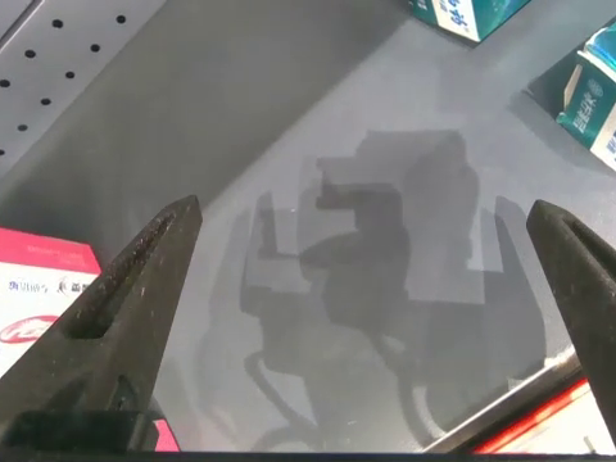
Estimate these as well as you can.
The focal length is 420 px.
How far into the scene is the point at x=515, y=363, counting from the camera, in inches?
approx. 5.8 inches
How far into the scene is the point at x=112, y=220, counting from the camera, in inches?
approx. 10.1 inches
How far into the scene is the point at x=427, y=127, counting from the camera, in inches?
approx. 7.2 inches
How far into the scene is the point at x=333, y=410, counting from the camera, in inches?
approx. 6.9 inches
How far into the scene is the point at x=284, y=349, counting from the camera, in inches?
approx. 7.5 inches
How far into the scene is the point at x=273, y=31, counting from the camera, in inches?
approx. 9.1 inches
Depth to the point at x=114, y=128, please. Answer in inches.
approx. 10.6 inches
